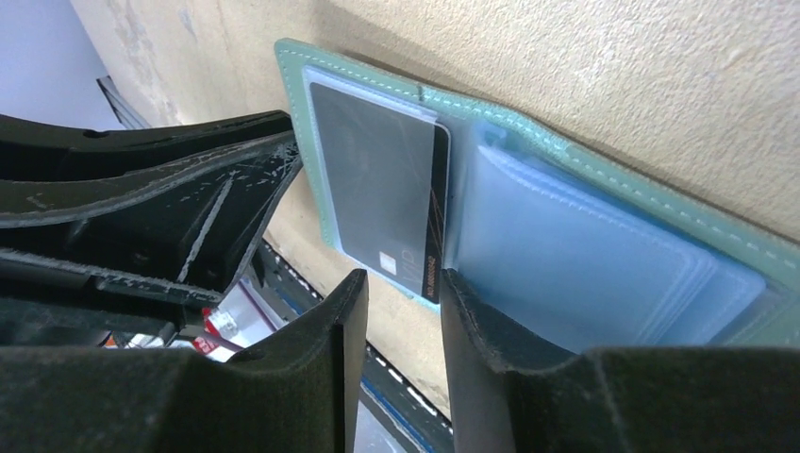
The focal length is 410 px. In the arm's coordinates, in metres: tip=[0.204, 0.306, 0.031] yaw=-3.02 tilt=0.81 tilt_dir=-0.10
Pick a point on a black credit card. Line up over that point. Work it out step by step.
Black credit card: pixel (384, 145)
Where the gripper would land: (423, 260)
Gap right in the picture ≈ -0.014 m
Gap up in the picture ≈ 0.046 m
Picture right, in the arm's axes = (cos(yaw), sin(yaw)) = (cos(-3.02), sin(-3.02)) = (-0.993, -0.121)
Picture up, in the arm's axes = (-sin(yaw), cos(yaw)) = (0.121, -0.993)
Move = gap right × picture right + gap up × picture up = -0.014 × (-0.993, -0.121) + 0.046 × (0.121, -0.993) = (0.019, -0.044) m
New position = tip + move = (0.204, 0.306) + (0.019, -0.044) = (0.223, 0.262) m
Length of the move = √(0.019² + (-0.044)²) = 0.048 m
Lined up to begin with (within 0.02 m)? 0.048 ≥ 0.02, so no
